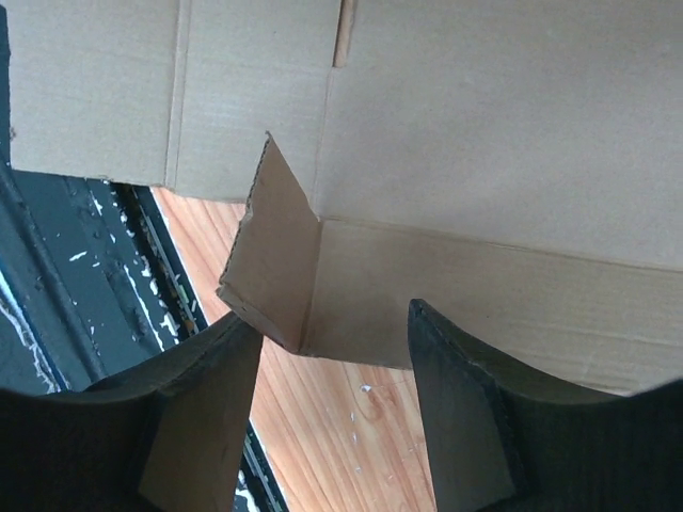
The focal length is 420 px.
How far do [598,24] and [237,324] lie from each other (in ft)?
0.578

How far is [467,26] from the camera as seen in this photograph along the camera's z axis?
6.40 inches

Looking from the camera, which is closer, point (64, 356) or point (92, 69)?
point (92, 69)

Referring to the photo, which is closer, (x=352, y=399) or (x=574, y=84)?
(x=574, y=84)

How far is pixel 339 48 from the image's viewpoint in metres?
0.166

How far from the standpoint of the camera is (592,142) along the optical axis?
16.9 centimetres

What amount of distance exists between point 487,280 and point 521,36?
99 mm

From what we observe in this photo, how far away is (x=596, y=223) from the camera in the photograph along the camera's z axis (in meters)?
0.174

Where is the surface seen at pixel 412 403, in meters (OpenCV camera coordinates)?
(0.034, 0.069, 0.190)

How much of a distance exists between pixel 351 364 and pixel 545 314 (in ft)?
0.288

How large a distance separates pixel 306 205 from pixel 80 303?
0.116m

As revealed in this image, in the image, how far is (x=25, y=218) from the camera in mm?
180

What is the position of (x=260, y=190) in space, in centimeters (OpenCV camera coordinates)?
(-2.2, -1.8, 11.9)

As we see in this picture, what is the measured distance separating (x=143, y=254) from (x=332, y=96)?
10.6 cm

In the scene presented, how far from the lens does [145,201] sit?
17.8cm

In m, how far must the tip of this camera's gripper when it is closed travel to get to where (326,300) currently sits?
0.033

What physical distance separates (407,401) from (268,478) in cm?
7.8

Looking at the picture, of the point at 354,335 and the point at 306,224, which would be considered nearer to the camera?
the point at 306,224

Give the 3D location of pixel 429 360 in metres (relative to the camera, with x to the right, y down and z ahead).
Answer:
(0.025, 0.029, 0.114)

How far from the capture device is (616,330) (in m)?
0.180

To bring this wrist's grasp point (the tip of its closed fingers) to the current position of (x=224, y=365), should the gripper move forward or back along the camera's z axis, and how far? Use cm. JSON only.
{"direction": "back", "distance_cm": 5.0}

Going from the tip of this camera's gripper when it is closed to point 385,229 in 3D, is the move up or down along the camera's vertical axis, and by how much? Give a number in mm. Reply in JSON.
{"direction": "up", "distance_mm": 29}

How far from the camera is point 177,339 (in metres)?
0.188

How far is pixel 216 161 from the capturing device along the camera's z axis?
0.175 meters

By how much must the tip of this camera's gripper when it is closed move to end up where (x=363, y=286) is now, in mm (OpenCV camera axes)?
(17, -5, 31)
